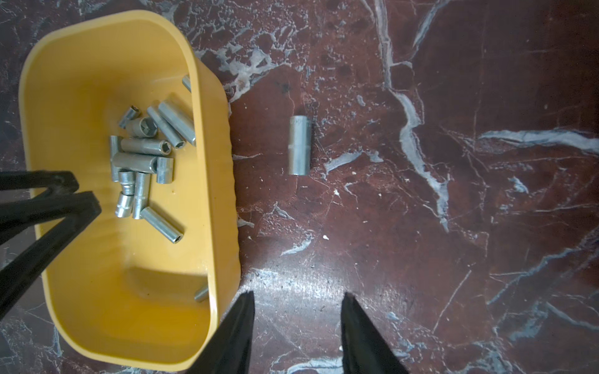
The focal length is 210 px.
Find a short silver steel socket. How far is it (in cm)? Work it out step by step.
Pixel: (150, 216)
Edges: (142, 209), (179, 240)
Size in the image = √((179 − 142)² + (240 − 209)²) = 48 px
Actual size ≈ 4.9 cm
Distance = focal length × actual size ÷ size in the image = 210 × 4.9 ÷ 48 = 21.4 cm
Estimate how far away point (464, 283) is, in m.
0.17
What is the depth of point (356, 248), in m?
0.19
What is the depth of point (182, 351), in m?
0.17
